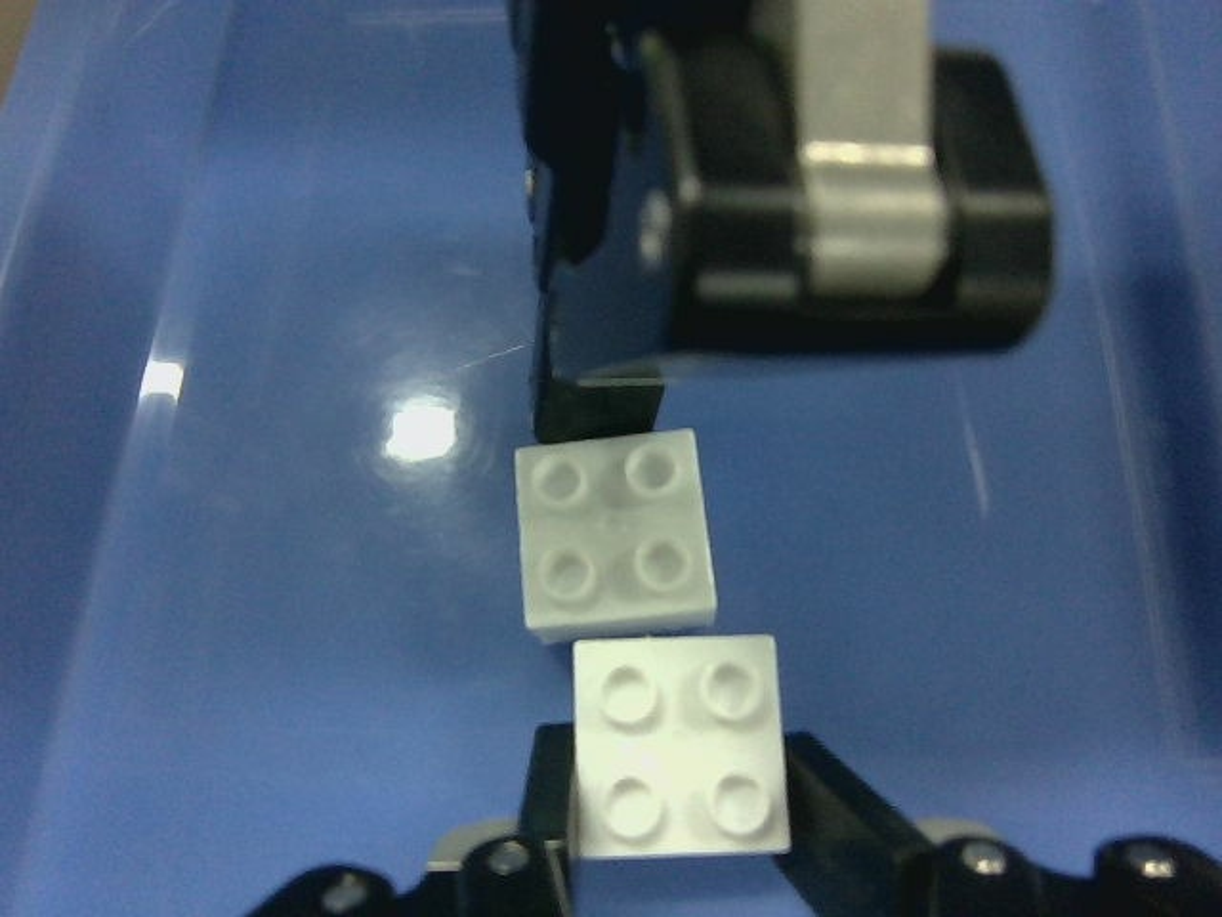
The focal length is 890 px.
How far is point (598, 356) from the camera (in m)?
0.09
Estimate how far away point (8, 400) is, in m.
0.17
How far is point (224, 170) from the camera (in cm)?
20.2
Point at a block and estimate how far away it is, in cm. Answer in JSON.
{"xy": [676, 715], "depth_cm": 13.7}
